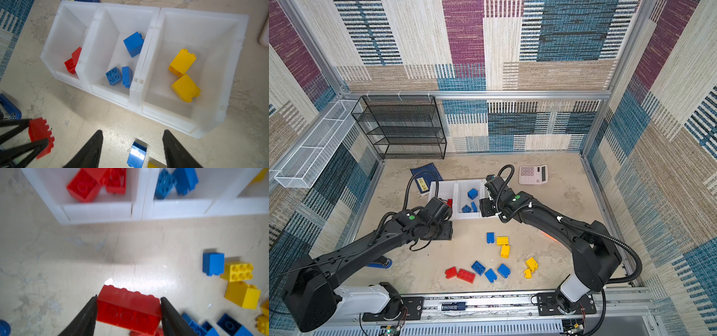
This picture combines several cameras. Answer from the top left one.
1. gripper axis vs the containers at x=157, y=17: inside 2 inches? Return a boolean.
False
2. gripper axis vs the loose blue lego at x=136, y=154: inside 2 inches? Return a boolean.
False
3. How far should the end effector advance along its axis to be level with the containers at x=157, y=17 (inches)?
Around 5.0 inches
